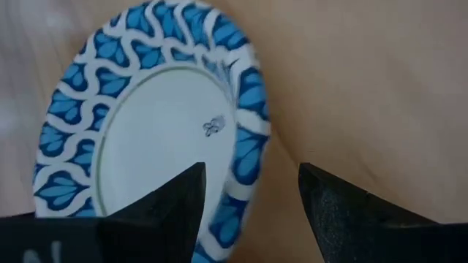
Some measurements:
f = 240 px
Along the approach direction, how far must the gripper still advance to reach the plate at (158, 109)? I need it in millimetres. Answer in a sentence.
Projected onto the approach axis, the distance from the fingertips to the plate at (158, 109) comes to 86 millimetres.
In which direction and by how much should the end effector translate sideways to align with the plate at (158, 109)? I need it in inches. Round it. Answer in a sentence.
Taken left-right from the claw, the plate at (158, 109) is located 3 inches left.
